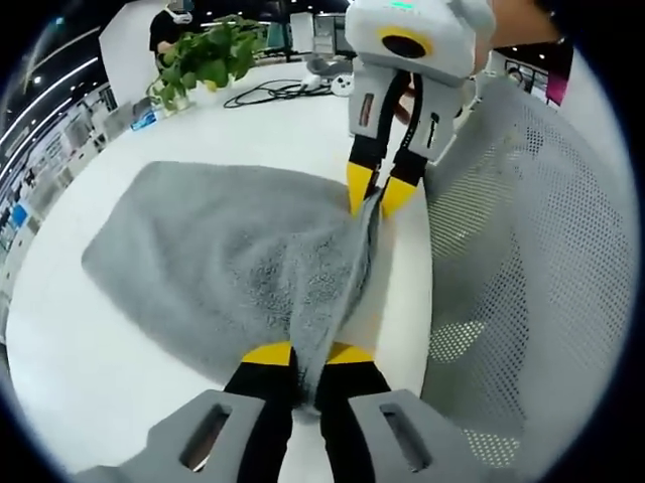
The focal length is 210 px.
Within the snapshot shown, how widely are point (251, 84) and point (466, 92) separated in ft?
2.778

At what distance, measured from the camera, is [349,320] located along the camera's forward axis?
14.0 cm

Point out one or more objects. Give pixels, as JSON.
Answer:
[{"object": "potted plant", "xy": [207, 59]}, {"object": "black cable", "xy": [276, 96]}, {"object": "white tabletop", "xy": [111, 372]}]

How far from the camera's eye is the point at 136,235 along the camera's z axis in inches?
6.62

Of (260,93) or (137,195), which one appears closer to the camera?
(137,195)

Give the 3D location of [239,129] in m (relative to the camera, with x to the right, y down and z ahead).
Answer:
(-0.143, -0.216, 0.338)

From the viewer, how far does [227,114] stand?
0.413m

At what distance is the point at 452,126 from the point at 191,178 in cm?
26.5

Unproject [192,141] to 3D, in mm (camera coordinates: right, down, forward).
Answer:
(-242, -205, 334)

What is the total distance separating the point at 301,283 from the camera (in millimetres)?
135

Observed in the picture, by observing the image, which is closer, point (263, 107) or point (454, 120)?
point (454, 120)

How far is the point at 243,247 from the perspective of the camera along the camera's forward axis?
0.521 feet

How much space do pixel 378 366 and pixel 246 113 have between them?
0.510 metres

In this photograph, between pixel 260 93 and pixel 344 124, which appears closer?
pixel 344 124

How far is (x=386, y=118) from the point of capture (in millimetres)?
135

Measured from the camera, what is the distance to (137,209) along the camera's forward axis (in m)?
0.191

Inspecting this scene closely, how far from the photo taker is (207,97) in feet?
1.608

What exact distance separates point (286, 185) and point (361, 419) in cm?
20.1
